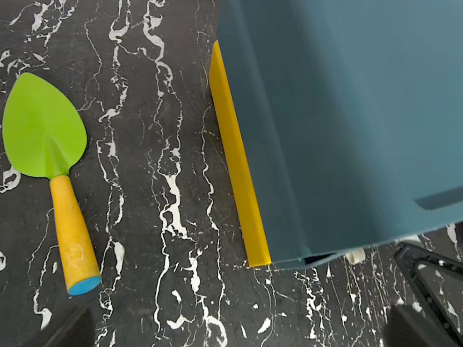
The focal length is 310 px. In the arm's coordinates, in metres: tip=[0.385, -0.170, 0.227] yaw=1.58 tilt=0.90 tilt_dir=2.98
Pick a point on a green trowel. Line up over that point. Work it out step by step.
Green trowel: at (45, 128)
Spot straight below the gripper: (193, 302)
Error right in the picture ≈ -0.155 m
Error up in the picture ≈ 0.149 m
Picture right, in the arm's axes = (cos(yaw), sin(yaw)) = (cos(1.58), sin(1.58)) = (-0.009, 1.000)
Picture up, in the arm's axes = (-sin(yaw), cos(yaw)) = (-1.000, -0.009)
Move = error right × picture right + error up × picture up = -0.155 × (-0.009, 1.000) + 0.149 × (-1.000, -0.009) = (-0.148, -0.156) m
New position = tip + move = (0.385, -0.170) + (-0.148, -0.156) = (0.237, -0.326) m
Distance to move = √((-0.148)² + (-0.156)²) = 0.215 m
Already lined up (within 0.02 m)? 0.215 ≥ 0.02, so no
